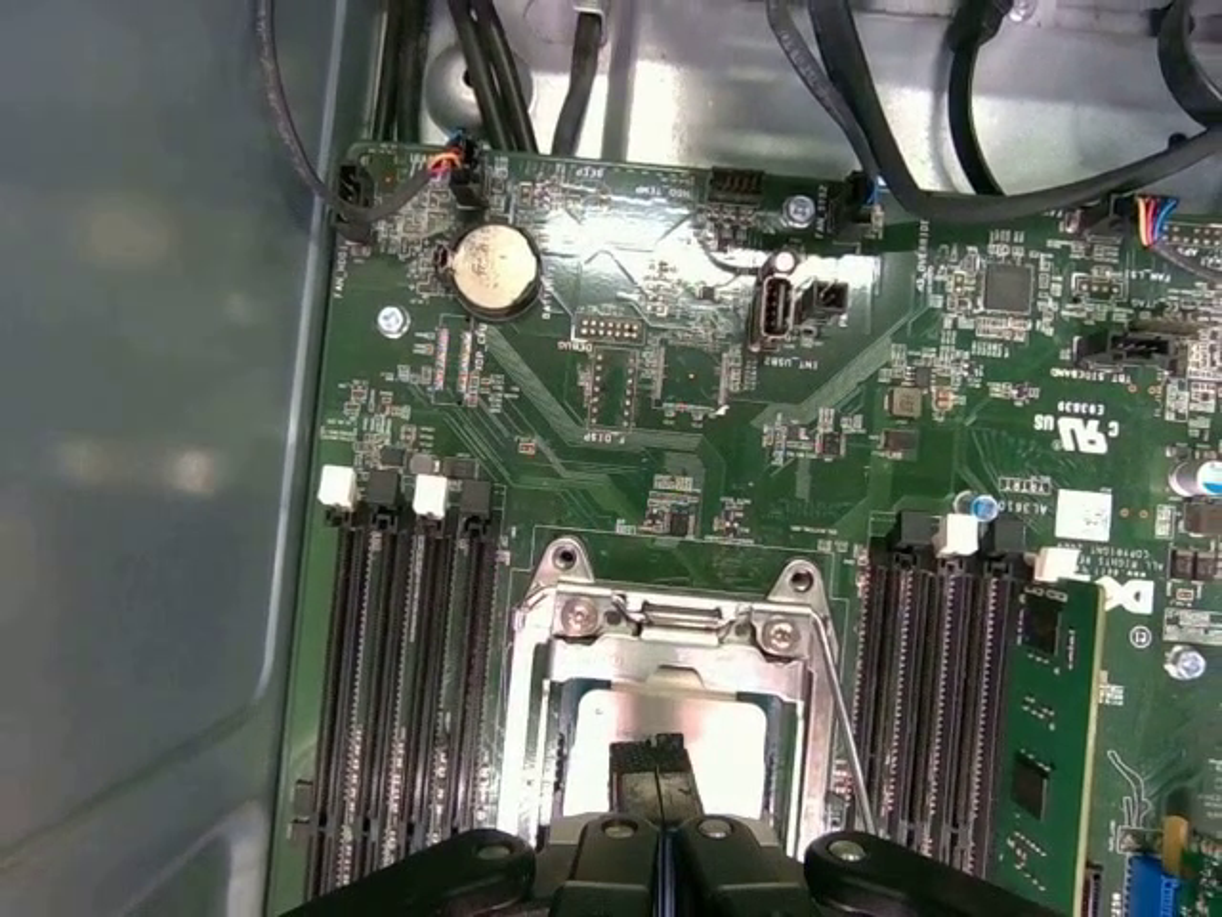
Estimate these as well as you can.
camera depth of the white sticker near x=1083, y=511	18 centimeters
